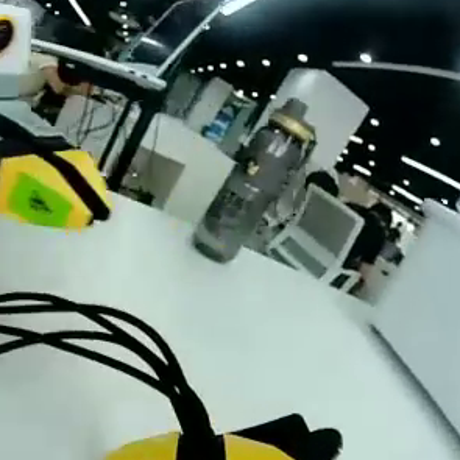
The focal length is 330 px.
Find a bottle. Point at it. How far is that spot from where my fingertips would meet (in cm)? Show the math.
Where the fingertips would meet: at (238, 411), depth: about 12.8 cm
Bottle: at (281, 144), depth: about 39.3 cm
Ahead = object depth - fingertip depth = 39.3 - 12.8 = 26.5 cm
Right of the fingertips: about 8.0 cm
Down from the fingertips: about -22.6 cm
Distance = sqrt(ahead^2 + right^2 + down^2) = sqrt(26.5^2 + 8.0^2 + (-22.6)^2) = 35.7 cm
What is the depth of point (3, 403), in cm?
13.4
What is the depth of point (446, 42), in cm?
182.2
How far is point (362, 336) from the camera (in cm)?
53.1
